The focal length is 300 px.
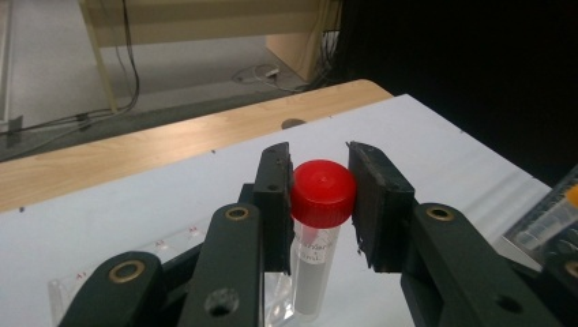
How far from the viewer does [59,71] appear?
1.690 meters

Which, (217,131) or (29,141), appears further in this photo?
(29,141)

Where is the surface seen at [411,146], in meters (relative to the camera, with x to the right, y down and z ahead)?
(0.187, -0.026, 0.453)

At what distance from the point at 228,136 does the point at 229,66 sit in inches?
68.10

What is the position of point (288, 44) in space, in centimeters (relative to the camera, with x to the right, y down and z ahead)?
(-0.3, -81.8, 202.5)

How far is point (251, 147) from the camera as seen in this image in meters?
0.400

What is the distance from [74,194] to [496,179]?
54.0cm

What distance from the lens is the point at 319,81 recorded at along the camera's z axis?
63.43 inches

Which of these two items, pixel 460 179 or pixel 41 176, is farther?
pixel 460 179

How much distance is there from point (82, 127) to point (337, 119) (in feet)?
4.548

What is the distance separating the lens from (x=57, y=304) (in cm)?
23.4

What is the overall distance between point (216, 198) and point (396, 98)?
15.52 inches

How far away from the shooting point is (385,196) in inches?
2.92

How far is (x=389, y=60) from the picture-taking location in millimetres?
1226

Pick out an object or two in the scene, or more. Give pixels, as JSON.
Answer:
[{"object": "clear tube", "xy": [323, 192]}]

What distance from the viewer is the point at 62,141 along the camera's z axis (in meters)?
1.303

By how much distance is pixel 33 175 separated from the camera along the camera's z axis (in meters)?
0.342

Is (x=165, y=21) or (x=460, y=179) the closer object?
(x=460, y=179)
